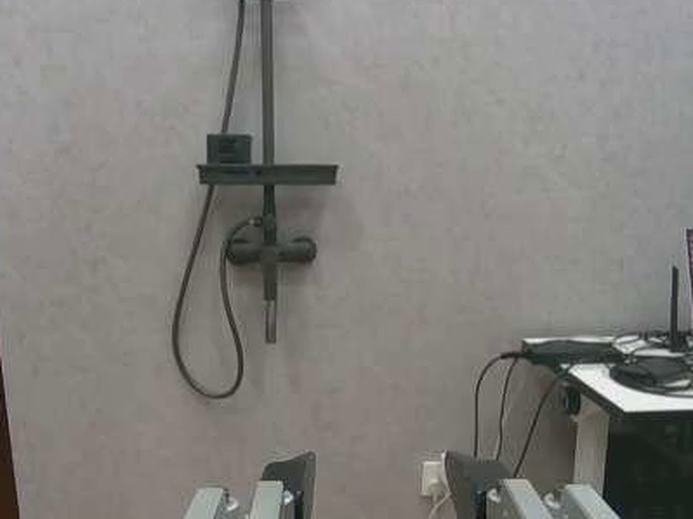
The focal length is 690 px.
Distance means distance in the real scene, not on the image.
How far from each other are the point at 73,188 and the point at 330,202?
54.8 cm

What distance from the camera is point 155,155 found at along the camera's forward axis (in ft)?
4.837

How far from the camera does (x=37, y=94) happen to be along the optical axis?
144.1cm

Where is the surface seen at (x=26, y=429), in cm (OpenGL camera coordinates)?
(-72.4, -38.5, -151.5)

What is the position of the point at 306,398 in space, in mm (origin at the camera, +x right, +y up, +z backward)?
(-92, -322, -1563)

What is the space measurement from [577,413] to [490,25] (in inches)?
33.09

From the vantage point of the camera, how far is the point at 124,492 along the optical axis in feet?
5.088

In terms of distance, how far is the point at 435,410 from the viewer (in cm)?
159.3

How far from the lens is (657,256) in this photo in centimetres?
159.4

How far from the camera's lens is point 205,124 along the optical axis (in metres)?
1.476

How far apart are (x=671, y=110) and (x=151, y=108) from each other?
114.1 cm

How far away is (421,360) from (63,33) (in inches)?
40.66

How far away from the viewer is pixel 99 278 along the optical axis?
1492mm

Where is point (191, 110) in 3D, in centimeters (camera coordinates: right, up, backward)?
(-32.5, 31.3, -147.0)

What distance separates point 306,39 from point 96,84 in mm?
447

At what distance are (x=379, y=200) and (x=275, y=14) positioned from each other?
0.442m

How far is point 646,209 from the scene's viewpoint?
1579 millimetres

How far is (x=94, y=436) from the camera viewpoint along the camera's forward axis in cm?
153.0
